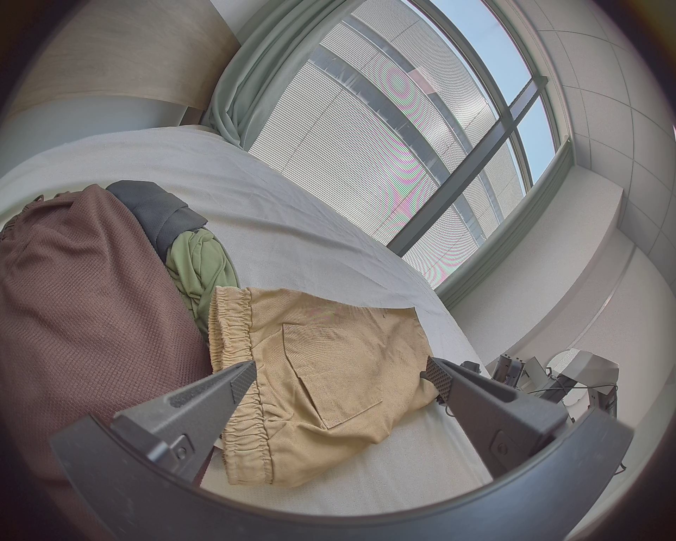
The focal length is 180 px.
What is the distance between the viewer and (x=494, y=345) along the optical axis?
4.624 ft

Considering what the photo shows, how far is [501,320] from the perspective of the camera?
56.75 inches

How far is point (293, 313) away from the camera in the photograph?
8.70 inches

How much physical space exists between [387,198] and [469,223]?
2.844 ft

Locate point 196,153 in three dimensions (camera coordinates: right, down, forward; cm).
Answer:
(-43.4, -36.3, 41.5)

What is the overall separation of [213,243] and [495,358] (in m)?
2.27

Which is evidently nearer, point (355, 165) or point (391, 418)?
point (391, 418)

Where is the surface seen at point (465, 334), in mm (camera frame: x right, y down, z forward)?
(1404, 689, 1675)

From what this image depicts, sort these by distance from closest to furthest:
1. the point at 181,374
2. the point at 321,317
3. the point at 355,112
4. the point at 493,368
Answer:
1. the point at 181,374
2. the point at 321,317
3. the point at 355,112
4. the point at 493,368

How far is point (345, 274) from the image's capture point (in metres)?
0.48

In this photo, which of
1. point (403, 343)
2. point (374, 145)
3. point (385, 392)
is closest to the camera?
point (385, 392)

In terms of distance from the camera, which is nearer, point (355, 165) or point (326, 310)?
point (326, 310)

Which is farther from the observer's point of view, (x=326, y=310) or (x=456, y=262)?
(x=456, y=262)

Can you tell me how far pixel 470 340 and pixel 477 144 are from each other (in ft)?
6.14

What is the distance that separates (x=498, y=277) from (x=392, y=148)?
5.853 ft

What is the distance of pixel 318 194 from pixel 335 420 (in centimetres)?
121.0

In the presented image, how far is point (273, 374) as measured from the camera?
0.15 meters

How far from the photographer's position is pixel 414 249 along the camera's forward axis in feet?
4.97

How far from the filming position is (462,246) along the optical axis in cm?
155.9

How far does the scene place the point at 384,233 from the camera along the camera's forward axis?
1.45 metres

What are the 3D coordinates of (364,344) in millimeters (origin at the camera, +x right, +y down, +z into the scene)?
(43, 115, 273)

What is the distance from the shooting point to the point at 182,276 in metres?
0.15

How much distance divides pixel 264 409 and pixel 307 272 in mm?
284
